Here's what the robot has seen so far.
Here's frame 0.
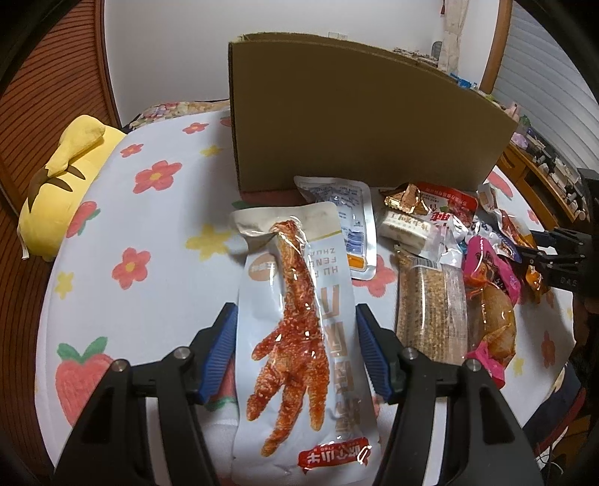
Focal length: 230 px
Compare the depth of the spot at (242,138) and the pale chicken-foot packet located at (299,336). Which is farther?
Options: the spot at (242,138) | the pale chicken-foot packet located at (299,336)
the spot at (242,138)

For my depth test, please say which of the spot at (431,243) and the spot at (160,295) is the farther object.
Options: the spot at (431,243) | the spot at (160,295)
the spot at (431,243)

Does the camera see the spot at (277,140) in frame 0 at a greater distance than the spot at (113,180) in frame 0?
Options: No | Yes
No

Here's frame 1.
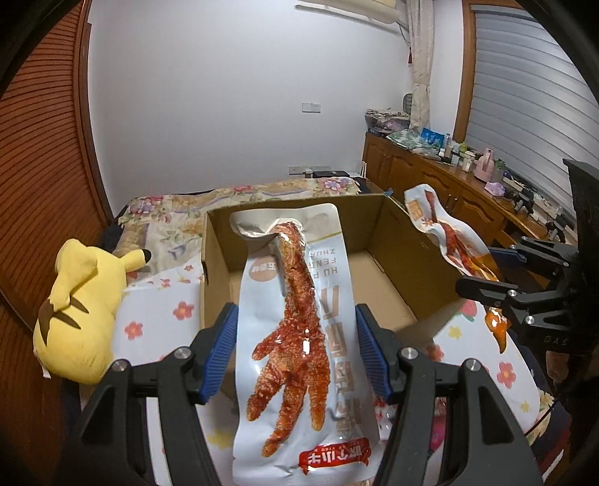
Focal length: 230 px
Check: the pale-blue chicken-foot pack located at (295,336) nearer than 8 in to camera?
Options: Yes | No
Yes

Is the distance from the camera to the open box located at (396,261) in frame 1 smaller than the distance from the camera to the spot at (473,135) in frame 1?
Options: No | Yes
Yes

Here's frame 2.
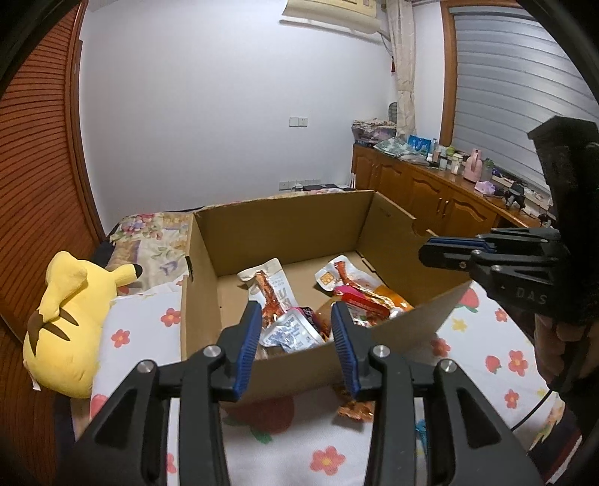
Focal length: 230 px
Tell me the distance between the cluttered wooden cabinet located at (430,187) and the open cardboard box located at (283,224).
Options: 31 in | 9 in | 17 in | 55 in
55 in

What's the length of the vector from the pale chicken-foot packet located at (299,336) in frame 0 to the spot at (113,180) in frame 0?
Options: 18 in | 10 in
10 in

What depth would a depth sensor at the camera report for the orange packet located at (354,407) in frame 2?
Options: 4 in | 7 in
7 in

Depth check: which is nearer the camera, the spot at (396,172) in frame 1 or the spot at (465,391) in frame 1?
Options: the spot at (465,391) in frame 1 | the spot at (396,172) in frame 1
the spot at (465,391) in frame 1

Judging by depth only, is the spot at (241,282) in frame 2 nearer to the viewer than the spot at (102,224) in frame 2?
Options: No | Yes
Yes

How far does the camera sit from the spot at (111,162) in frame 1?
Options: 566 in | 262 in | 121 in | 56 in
56 in

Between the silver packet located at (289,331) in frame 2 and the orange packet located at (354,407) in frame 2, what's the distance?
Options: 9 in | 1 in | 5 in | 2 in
5 in

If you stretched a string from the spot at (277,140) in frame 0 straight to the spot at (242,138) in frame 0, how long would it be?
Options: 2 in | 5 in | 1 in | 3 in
1 in

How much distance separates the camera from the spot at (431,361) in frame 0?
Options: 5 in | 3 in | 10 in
3 in

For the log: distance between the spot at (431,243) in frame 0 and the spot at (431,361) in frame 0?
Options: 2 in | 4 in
4 in

